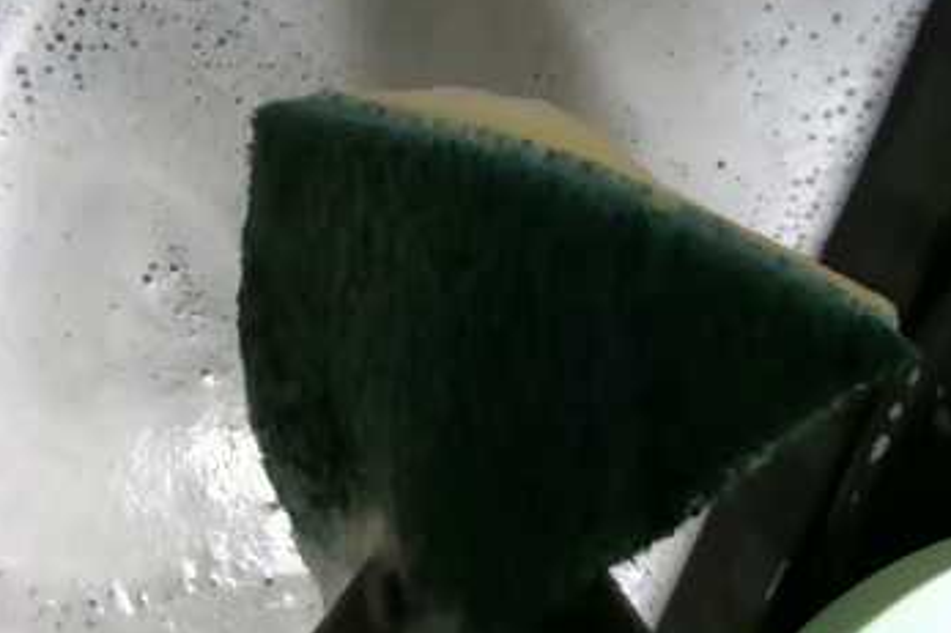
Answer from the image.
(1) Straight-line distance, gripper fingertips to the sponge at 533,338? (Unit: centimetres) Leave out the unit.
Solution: 3.2
